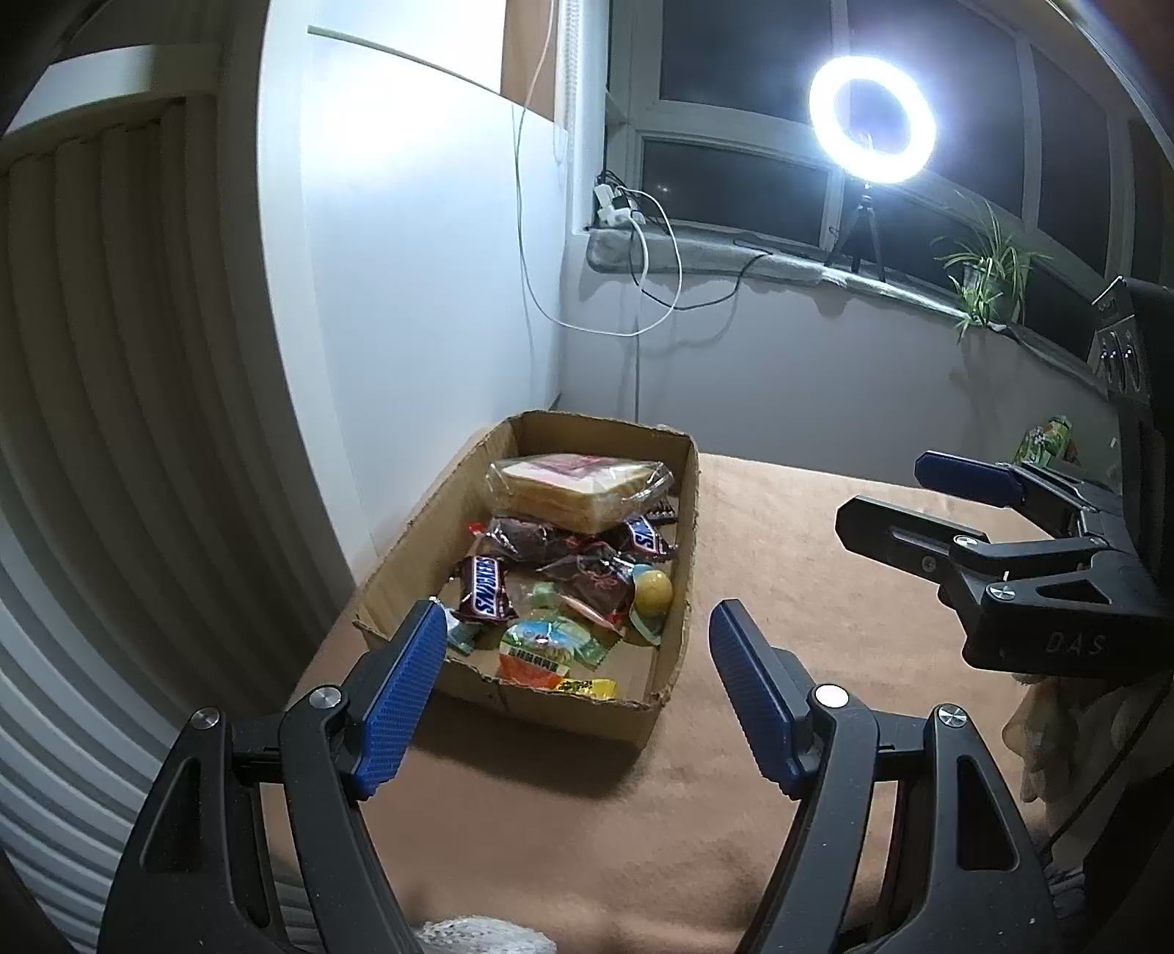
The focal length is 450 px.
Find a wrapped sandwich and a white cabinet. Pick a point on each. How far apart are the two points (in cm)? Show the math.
Wrapped sandwich: at (580, 489), depth ~ 29.3 cm
White cabinet: at (412, 257), depth ~ 30.7 cm
Difference across the image ~ 22.6 cm
Depth difference = 30.7 - 29.3 = 1.4 cm
Total distance = sqrt(difference across the image**2 + depth difference**2) = sqrt(22.6**2 + 1.4**2) = 22.6 cm
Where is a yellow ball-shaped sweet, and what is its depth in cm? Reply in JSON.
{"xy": [654, 591], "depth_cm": 26.2}
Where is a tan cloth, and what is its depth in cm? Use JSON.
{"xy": [808, 573], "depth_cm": 32.5}
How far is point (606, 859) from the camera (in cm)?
16.1
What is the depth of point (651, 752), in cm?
21.0
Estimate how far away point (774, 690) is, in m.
0.075
